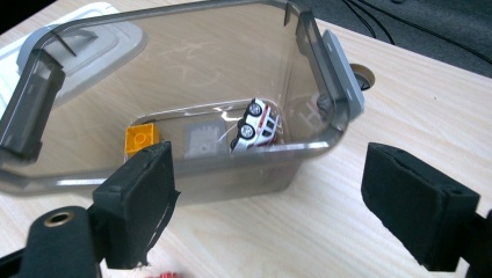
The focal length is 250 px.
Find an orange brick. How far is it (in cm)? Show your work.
Location: (140, 138)
Edges: (126, 143), (156, 127)
Apparent size = √((156 - 126)² + (143 - 127)²) = 34 px
Physical size ≈ 3.8 cm
Distance from the camera = focal length · physical size / apparent size = 250 · 3.8 / 34 = 27.9 cm
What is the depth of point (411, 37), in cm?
123.1
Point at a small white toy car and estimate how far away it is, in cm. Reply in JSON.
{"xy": [258, 125], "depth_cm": 26.1}
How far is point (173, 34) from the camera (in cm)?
24.6
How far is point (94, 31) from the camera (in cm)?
23.1
